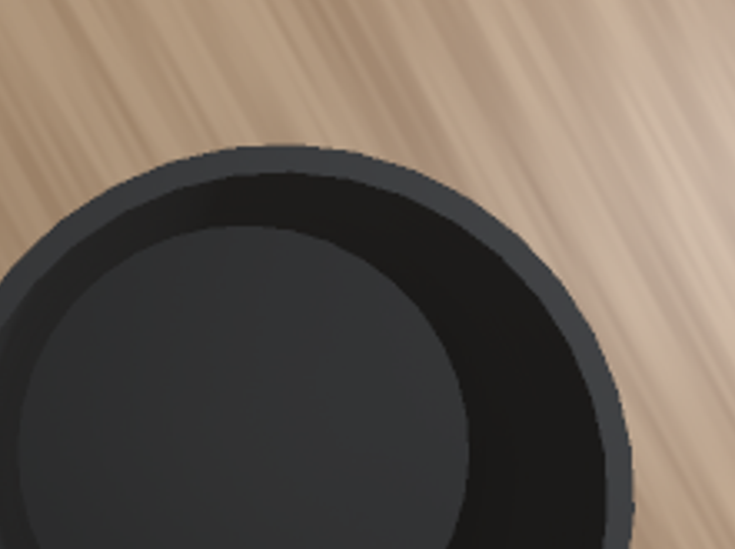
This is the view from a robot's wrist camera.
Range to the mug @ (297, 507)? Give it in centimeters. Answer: around 24.5 cm
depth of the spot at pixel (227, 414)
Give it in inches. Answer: around 9.6 in
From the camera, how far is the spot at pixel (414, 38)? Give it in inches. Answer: around 10.0 in
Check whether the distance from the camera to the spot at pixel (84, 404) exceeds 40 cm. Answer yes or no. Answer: no
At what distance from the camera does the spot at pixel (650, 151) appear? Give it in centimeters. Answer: around 25.9 cm
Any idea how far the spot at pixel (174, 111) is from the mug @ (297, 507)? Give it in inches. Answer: around 2.6 in
